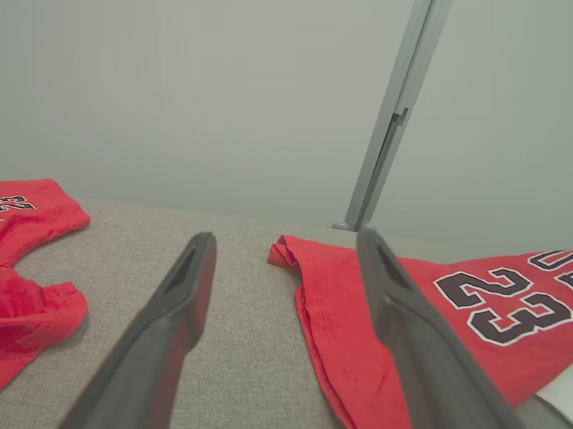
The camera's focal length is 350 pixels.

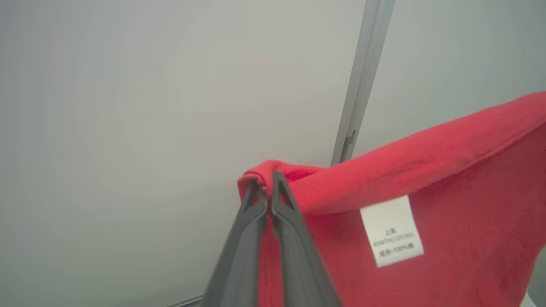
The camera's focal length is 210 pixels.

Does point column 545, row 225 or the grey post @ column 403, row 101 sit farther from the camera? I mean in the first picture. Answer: Point column 545, row 225
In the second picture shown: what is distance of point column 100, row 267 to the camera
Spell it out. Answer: Fourteen inches
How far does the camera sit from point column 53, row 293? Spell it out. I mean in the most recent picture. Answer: Thirteen inches
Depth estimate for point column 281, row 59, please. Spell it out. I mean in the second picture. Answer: Thirteen inches
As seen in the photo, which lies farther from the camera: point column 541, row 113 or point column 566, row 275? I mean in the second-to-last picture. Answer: Point column 541, row 113
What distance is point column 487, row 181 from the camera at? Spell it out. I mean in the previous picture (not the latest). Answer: Thirty-one inches
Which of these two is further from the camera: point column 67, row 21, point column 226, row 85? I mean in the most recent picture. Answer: Point column 226, row 85
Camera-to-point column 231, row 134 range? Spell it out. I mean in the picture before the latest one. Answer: Twenty-six inches
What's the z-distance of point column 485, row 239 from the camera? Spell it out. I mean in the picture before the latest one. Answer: Thirty-four inches
